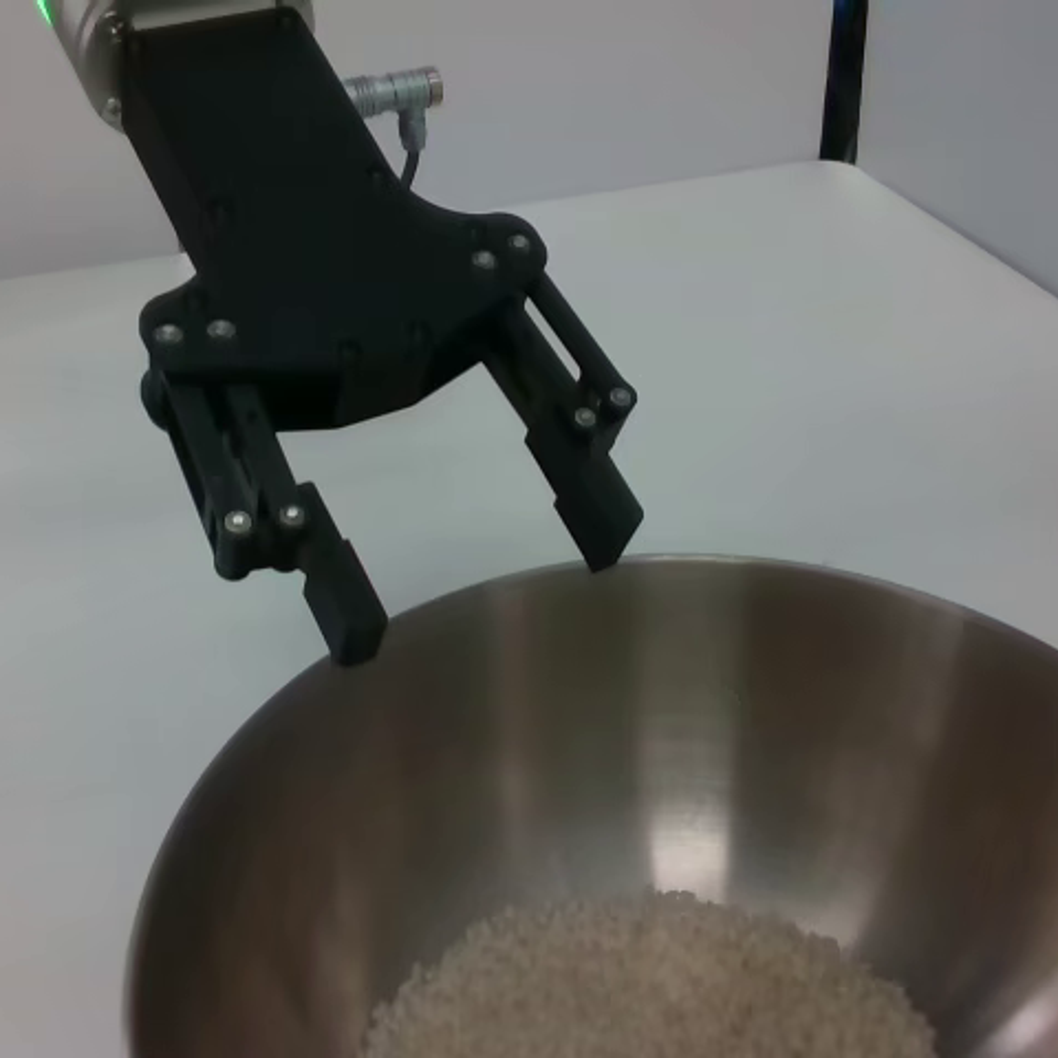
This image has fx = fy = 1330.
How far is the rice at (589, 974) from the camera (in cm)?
33.5
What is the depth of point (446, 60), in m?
0.747
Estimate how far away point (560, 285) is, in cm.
72.1
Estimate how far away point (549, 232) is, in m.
0.783
